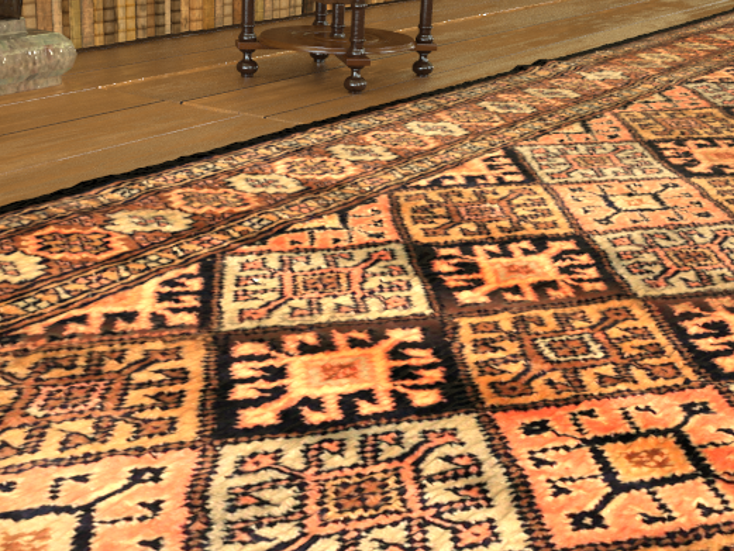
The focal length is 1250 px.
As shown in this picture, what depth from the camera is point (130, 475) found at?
2760mm

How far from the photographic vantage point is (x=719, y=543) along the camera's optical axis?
261cm

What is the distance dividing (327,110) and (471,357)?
353 cm

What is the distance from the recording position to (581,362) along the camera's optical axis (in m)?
3.53

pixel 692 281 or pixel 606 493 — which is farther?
pixel 692 281

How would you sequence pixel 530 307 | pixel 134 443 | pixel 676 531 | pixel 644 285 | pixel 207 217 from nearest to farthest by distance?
1. pixel 676 531
2. pixel 134 443
3. pixel 530 307
4. pixel 644 285
5. pixel 207 217

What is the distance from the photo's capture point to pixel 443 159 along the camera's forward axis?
5751 mm

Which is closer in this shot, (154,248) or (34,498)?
(34,498)

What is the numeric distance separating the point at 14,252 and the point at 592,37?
22.0ft

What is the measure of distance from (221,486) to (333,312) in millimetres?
1149

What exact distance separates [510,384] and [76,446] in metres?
1.17

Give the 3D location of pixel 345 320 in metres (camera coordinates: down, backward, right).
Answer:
(0.14, -3.75, -0.06)

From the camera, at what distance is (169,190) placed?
5013mm

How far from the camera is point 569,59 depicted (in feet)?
28.5

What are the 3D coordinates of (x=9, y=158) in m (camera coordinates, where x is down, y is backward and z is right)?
(-0.51, -5.53, -1.58)

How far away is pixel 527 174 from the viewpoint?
5.58 meters

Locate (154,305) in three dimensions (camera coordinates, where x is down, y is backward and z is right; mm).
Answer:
(91, -3798, -649)

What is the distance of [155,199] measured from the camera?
490cm

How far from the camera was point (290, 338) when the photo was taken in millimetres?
3589

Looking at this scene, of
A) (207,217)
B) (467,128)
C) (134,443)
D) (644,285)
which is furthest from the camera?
(467,128)

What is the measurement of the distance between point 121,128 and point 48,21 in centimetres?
208

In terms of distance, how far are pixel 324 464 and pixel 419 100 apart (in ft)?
14.6

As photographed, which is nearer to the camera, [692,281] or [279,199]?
[692,281]
